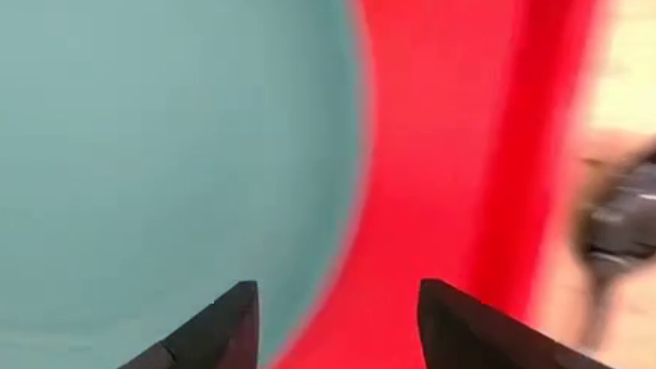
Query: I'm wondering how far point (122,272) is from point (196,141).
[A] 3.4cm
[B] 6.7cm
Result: B
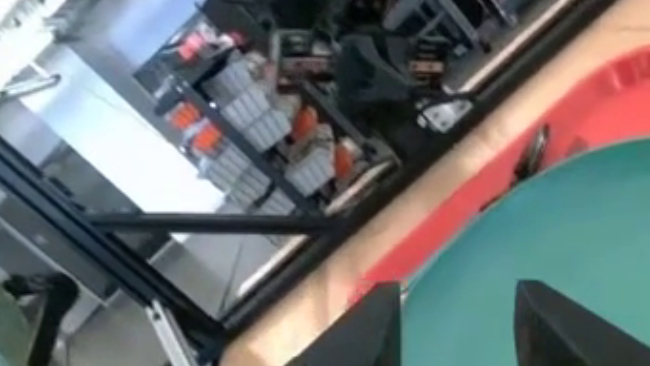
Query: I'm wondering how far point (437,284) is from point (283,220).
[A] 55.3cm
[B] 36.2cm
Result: B
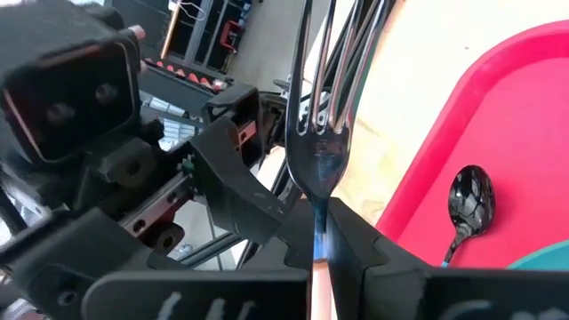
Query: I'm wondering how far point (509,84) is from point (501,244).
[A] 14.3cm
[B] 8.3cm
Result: A
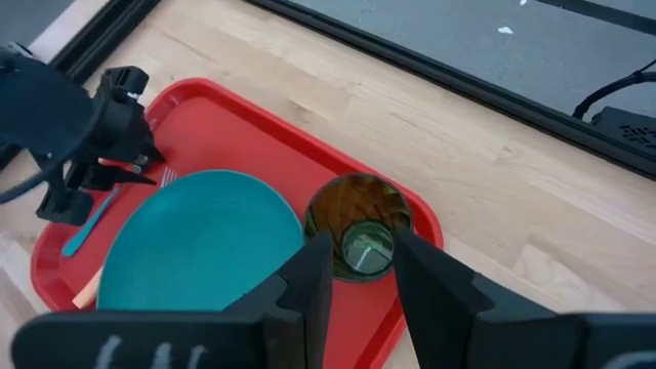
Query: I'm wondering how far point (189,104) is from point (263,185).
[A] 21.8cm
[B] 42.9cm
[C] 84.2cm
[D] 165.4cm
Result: A
